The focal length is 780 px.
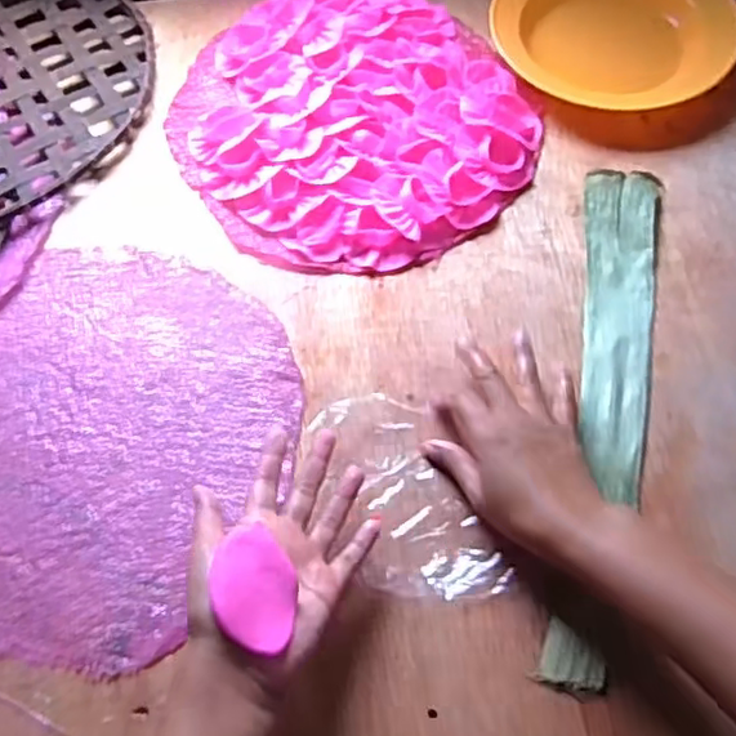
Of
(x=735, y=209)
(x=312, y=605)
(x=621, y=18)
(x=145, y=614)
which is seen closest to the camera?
(x=312, y=605)

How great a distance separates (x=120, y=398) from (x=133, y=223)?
171 millimetres

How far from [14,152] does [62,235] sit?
10.4 centimetres

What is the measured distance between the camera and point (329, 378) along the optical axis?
612 mm

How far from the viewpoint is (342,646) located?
20.35 inches

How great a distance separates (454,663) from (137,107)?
1.777 feet

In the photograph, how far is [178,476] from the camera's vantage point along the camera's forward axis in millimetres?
567

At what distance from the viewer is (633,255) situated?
667 mm

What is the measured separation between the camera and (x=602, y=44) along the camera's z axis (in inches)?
30.21

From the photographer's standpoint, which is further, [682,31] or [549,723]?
[682,31]

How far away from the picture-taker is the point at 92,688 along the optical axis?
50.2cm

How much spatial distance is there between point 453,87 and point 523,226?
15.2cm

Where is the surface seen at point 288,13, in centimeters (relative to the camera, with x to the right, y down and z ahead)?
(-8.3, -36.0, 75.6)

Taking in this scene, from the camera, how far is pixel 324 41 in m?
0.740

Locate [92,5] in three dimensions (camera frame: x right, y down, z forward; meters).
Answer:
(-0.298, -0.391, 0.781)

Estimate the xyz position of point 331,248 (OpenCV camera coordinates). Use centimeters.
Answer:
(-3.4, -10.5, 65.9)

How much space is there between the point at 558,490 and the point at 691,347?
0.645ft

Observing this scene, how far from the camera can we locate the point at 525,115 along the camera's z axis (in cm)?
72.4

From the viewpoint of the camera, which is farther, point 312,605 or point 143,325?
point 143,325

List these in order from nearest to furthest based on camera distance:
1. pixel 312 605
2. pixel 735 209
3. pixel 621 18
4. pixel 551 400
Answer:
pixel 312 605 → pixel 551 400 → pixel 735 209 → pixel 621 18

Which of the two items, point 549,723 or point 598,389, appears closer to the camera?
point 549,723

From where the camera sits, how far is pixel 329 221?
66.3 centimetres

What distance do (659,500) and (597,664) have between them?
123mm
